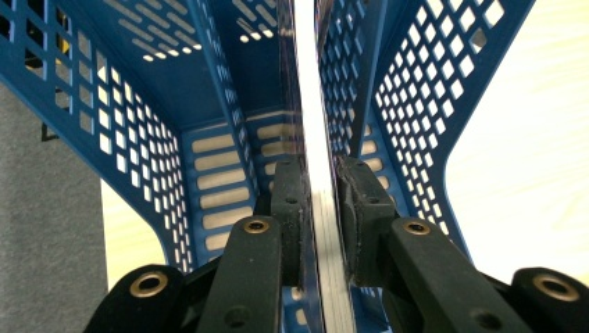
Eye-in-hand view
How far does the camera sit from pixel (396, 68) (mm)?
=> 308mm
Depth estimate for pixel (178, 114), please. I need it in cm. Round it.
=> 34cm
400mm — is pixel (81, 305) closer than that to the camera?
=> no
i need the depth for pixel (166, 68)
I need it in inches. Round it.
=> 11in
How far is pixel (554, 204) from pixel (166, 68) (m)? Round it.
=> 0.46m
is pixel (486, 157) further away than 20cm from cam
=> yes
